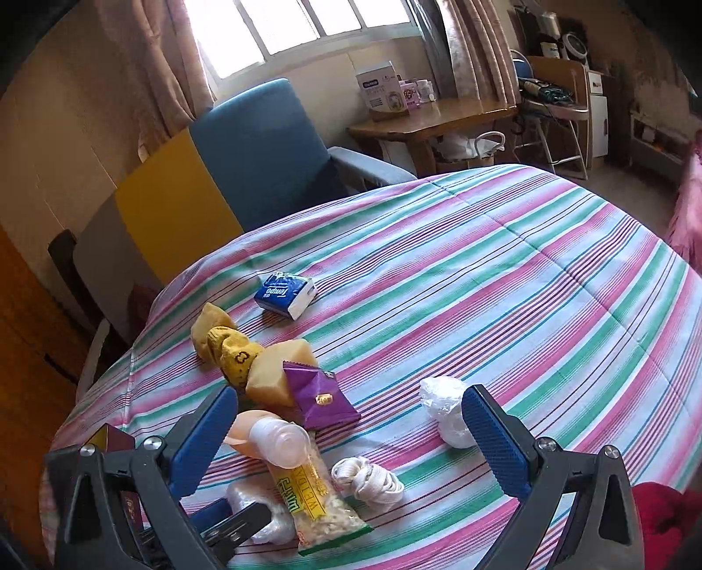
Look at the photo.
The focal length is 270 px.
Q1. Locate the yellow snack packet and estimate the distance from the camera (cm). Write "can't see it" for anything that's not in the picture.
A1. (316, 504), 15 cm

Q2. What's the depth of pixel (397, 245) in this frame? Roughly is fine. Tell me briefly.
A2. 35 cm, roughly.

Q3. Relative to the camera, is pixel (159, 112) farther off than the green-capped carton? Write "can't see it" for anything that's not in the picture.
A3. can't see it

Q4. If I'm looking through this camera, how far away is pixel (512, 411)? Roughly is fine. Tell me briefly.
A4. Maybe 17 cm.

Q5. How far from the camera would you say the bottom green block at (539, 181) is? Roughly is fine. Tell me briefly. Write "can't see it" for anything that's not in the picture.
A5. can't see it

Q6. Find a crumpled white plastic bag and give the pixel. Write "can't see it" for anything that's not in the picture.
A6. (443, 412)

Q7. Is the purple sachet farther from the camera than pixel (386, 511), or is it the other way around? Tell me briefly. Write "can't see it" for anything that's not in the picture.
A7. It would be the purple sachet.

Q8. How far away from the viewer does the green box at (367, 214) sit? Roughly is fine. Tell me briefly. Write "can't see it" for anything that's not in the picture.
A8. can't see it

